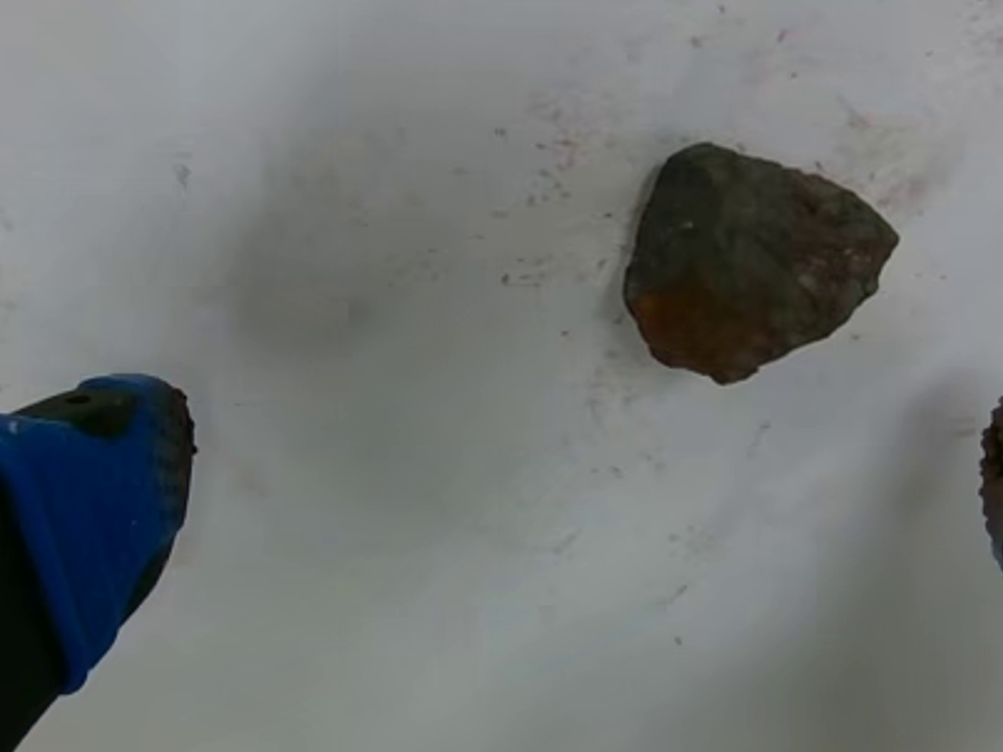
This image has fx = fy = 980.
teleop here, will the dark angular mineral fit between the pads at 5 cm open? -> yes
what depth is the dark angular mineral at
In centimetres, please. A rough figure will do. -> 10 cm
